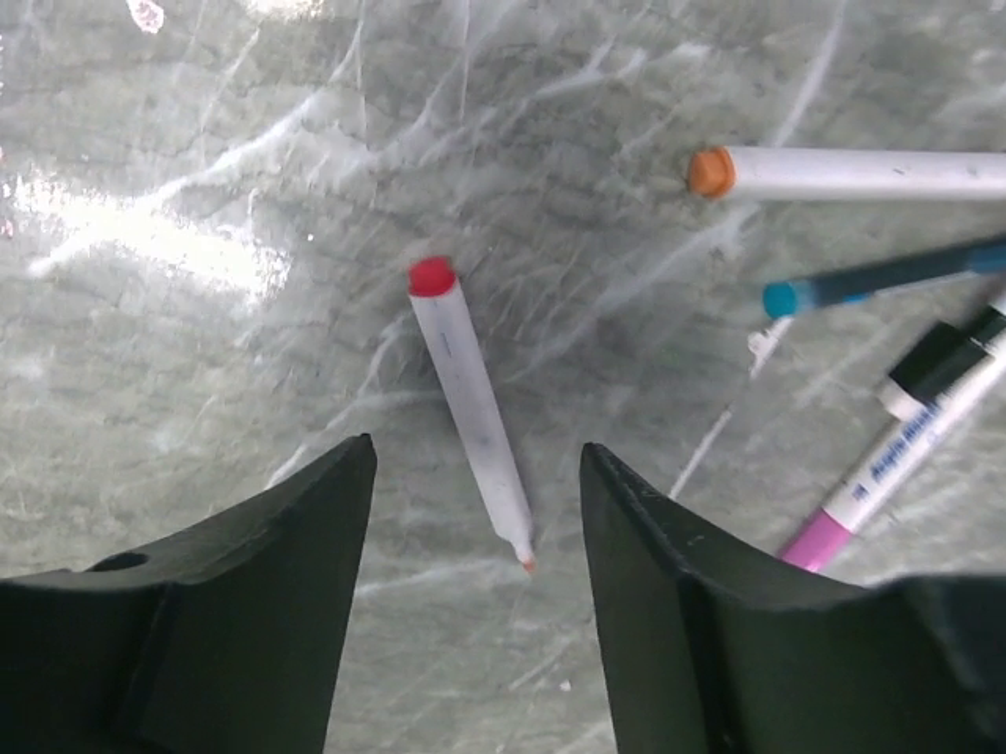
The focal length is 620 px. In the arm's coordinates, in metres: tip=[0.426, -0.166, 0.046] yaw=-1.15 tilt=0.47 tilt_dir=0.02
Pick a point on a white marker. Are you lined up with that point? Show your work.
White marker: at (437, 305)
Spot straight below the gripper: (459, 393)
Gap right in the image ≈ -0.006 m
Gap up in the image ≈ 0.028 m
Image right, in the arm's axes = (cos(yaw), sin(yaw)) = (cos(-1.15), sin(-1.15)) = (0.408, -0.913)
Image up, in the arm's axes = (-sin(yaw), cos(yaw)) = (0.913, 0.408)
Move = gap right × image right + gap up × image up = -0.006 × (0.408, -0.913) + 0.028 × (0.913, 0.408) = (0.023, 0.017) m
Target = tip + move = (0.426, -0.166) + (0.023, 0.017) = (0.449, -0.149) m
Distance to move = √(0.023² + 0.017²) = 0.029 m
Lined up (within 0.02 m)? 0.029 ≥ 0.02, so no
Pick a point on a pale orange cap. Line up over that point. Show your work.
Pale orange cap: at (711, 168)
Spot straight below the gripper: (459, 393)
Gap right in the image ≈ 0.061 m
Gap up in the image ≈ 0.064 m
Image right, in the arm's axes = (cos(yaw), sin(yaw)) = (cos(-1.15), sin(-1.15)) = (0.408, -0.913)
Image up, in the arm's axes = (-sin(yaw), cos(yaw)) = (0.913, 0.408)
Move = gap right × image right + gap up × image up = 0.061 × (0.408, -0.913) + 0.064 × (0.913, 0.408) = (0.083, -0.030) m
Target = tip + move = (0.426, -0.166) + (0.083, -0.030) = (0.509, -0.196) m
Distance to move = √(0.083² + (-0.030)²) = 0.088 m
Lined up to begin with (within 0.02 m)? 0.088 ≥ 0.02, so no
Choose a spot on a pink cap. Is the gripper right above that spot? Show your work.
Pink cap: at (822, 538)
Spot straight below the gripper: (459, 393)
Gap right in the image ≈ 0.128 m
Gap up in the image ≈ -0.064 m
Image right, in the arm's axes = (cos(yaw), sin(yaw)) = (cos(-1.15), sin(-1.15)) = (0.408, -0.913)
Image up, in the arm's axes = (-sin(yaw), cos(yaw)) = (0.913, 0.408)
Move = gap right × image right + gap up × image up = 0.128 × (0.408, -0.913) + (-0.064) × (0.913, 0.408) = (-0.006, -0.143) m
Target = tip + move = (0.426, -0.166) + (-0.006, -0.143) = (0.420, -0.309) m
Distance to move = √((-0.006)² + (-0.143)²) = 0.143 m
Lined up (within 0.02 m)? 0.143 ≥ 0.02, so no
